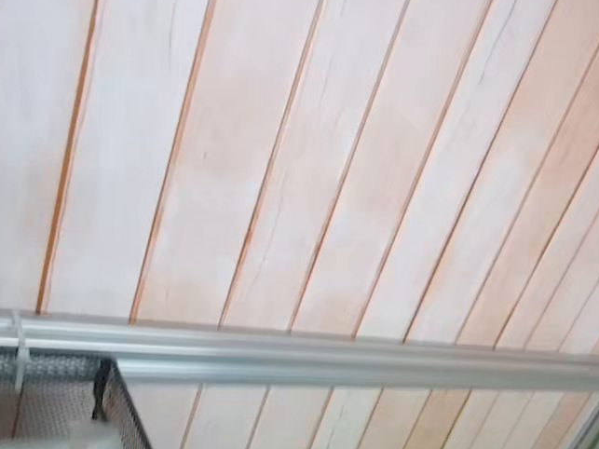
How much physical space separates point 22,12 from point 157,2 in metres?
0.075

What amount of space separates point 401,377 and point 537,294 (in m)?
0.212

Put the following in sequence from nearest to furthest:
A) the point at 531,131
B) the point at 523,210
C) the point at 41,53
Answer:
the point at 41,53, the point at 531,131, the point at 523,210

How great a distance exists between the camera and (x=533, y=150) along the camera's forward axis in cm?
59.9

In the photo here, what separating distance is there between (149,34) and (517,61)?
1.021 feet

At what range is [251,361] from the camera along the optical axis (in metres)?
0.485

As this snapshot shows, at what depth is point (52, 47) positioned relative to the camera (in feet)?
1.238

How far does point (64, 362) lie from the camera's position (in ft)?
1.288

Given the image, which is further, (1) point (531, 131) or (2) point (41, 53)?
(1) point (531, 131)

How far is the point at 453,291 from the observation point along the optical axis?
62.6 centimetres

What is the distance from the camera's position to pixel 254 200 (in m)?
0.480

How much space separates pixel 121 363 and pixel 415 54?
30.6cm

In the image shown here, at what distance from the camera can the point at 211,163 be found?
0.451 metres

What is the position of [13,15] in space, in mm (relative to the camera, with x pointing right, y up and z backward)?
(-153, 101, -362)

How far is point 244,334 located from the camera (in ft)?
1.639

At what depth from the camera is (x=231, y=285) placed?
1.635ft

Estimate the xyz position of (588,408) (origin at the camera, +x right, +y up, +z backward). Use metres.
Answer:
(0.413, -0.249, -0.856)

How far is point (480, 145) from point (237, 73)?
0.791ft

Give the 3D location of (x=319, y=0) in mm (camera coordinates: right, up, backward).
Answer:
(14, 135, -446)

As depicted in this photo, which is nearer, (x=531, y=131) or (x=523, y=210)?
(x=531, y=131)

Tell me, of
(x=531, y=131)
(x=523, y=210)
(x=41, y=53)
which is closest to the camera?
(x=41, y=53)

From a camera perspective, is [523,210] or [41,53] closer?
[41,53]

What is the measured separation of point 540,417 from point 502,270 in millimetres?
279
